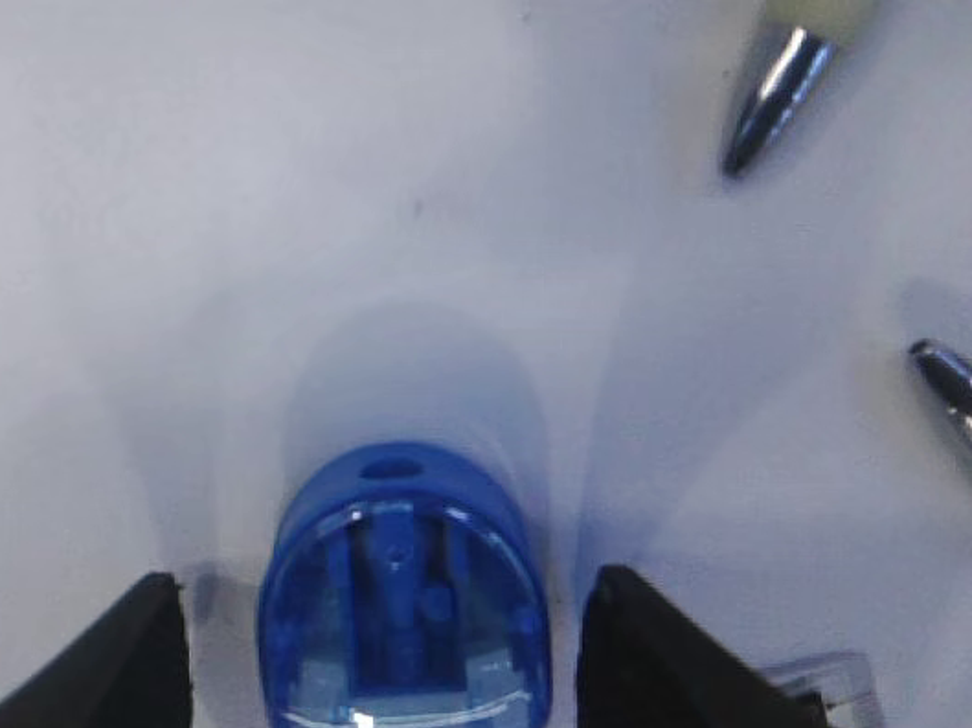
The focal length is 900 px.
Q: Moving sideways, through which edge could the grey pen @ (802, 35) leave the frame after the shorter trip: left or right?
A: right
Q: Suppose the grey pen @ (802, 35) and the blue pencil sharpener @ (403, 614) swapped spots. In the image, which side of the blue pencil sharpener @ (403, 614) would the grey pen @ (802, 35) then be on: left or right?
A: left
